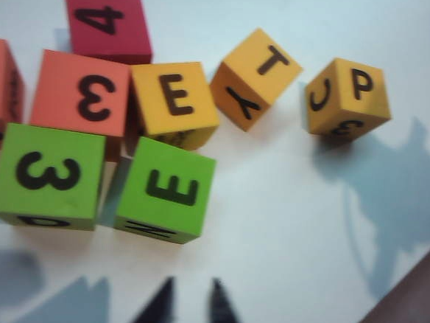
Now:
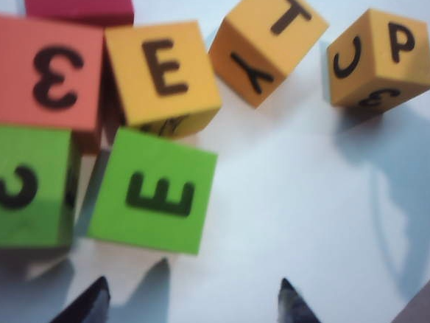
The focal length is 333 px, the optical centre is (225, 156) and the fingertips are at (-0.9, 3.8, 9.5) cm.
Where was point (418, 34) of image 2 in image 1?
[375, 78]
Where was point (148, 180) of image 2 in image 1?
[162, 176]
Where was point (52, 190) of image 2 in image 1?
[91, 178]
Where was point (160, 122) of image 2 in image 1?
[172, 134]
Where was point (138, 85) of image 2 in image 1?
[156, 106]
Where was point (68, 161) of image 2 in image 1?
[102, 159]
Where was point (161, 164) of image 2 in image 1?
[173, 164]
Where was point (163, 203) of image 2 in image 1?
[174, 193]
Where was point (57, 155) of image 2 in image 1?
[94, 153]
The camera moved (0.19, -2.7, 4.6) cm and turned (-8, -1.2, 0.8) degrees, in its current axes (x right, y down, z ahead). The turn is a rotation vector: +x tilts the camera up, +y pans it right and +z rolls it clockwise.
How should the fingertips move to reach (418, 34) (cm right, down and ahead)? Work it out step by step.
In image 1: (375, 78)
Lens distortion: small
With the camera's turn undone = (375, 78) rotated by (8, 1.2, -0.8) degrees = (389, 24)
Shift in x = 389 − 418 = -29 px
Pixels from centre = 389 − 225 = 164 px
Depth = (focal length × move right − pixels from centre × move ahead) / shift = (333 × 0.19 − 164 × 4.6) / (-29) = (63.27 − 754.4) / (-29) = -691.13 / (-29) = 23.8 cm
Right of the camera = (x − centre x) × depth / focal length = (418 − 225) × 23.8 / 333 = 13.8 cm
Down from the camera = (y − centre y) × depth / focal length = (34 − 156) × 23.8 / 333 = -8.7 cm
From the fingertips = (right, down, depth) − fingertips = (13.8, -8.7, 23.8) − (-0.9, 3.8, 9.5) = (14.7, -12.5, 14.3) cm
Would the fingertips close on that exact spot? no
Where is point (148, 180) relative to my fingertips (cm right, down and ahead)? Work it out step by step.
In image 1: (162, 176)
Lens distortion: small
With the camera's turn undone = (162, 176) rotated by (8, 1.2, -0.8) degrees = (169, 130)
Shift in y = 130 − 180 = -50 px
Pixels from centre = 130 − 156 = -26 px
Depth = (focal length × move down − pixels from centre × move ahead) / shift = (333 × (-2.7) − (-26) × 4.6) / (-50) = (-899.1 − (-119.6)) / (-50) = -779.5 / (-50) = 15.6 cm
Right of the camera = (x − centre x) × depth / focal length = (148 − 225) × 15.6 / 333 = -3.6 cm
Down from the camera = (y − centre y) × depth / focal length = (180 − 156) × 15.6 / 333 = 1.1 cm
From the fingertips = (right, down, depth) − fingertips = (-3.6, 1.1, 15.6) − (-0.9, 3.8, 9.5) = (-2.7, -2.7, 6.1) cm
Would the fingertips close on that exact spot? no
